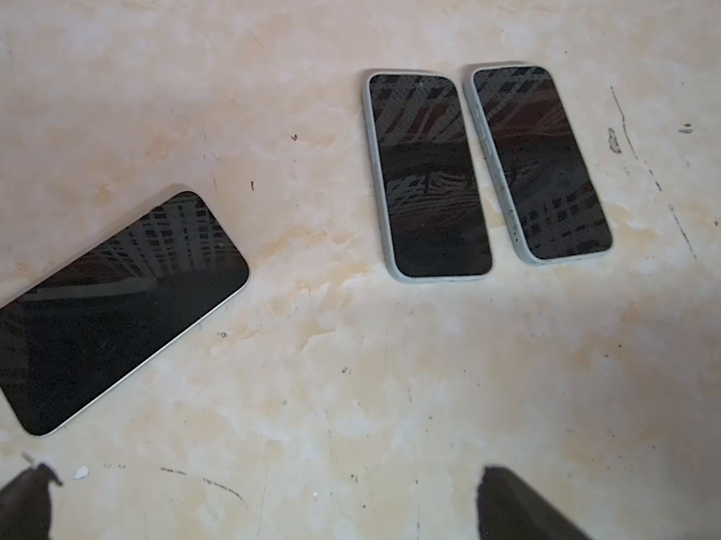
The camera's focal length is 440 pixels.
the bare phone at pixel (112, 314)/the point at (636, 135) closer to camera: The bare phone at pixel (112, 314)
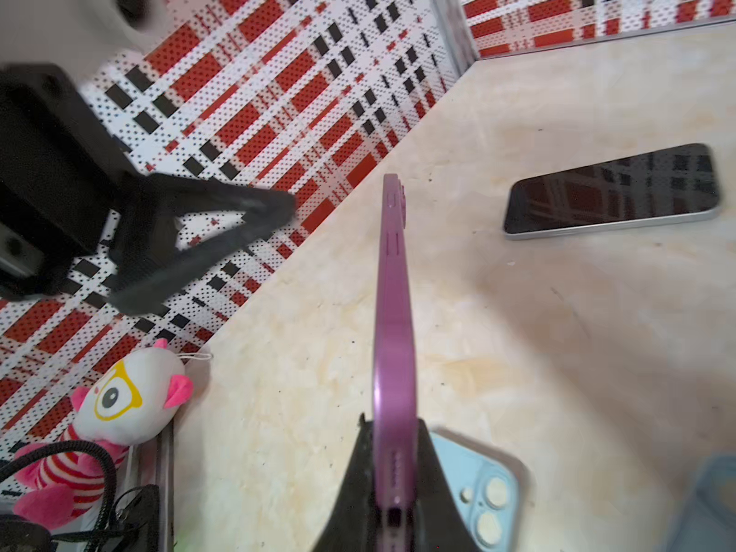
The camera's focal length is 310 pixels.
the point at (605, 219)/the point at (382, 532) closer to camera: The point at (382, 532)
